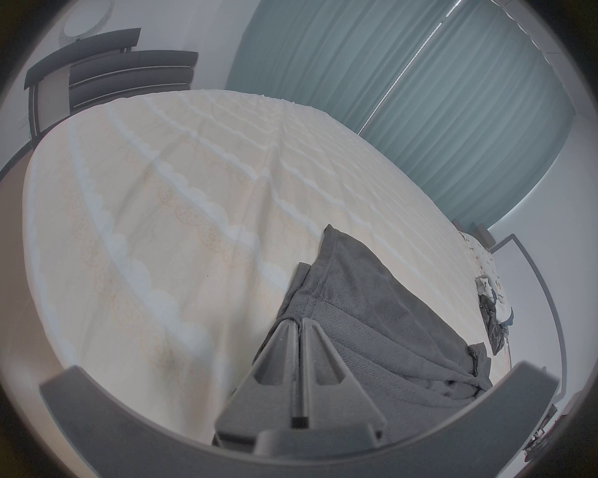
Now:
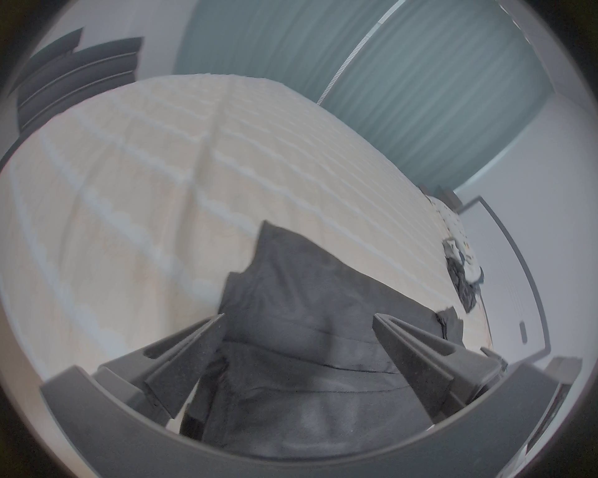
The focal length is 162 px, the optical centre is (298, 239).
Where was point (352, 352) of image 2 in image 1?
[402, 362]
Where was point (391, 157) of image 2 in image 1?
[426, 191]
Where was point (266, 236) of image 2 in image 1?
[332, 237]
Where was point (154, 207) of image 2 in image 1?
[230, 193]
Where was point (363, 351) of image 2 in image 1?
[411, 364]
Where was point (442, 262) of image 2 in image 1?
[475, 299]
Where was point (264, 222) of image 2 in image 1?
[329, 226]
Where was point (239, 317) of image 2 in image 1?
[308, 305]
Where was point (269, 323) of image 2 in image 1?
[336, 316]
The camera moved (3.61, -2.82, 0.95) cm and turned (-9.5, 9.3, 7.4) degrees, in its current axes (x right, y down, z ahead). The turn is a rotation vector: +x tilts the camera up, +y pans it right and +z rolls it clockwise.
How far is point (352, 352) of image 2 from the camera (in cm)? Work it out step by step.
In image 1: (402, 362)
Lens distortion: too large to triangulate
Depth by eye ≈ 13.1 cm
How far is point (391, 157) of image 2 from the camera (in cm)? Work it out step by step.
In image 1: (426, 191)
Lens distortion: too large to triangulate
Depth by eye ≈ 132.4 cm
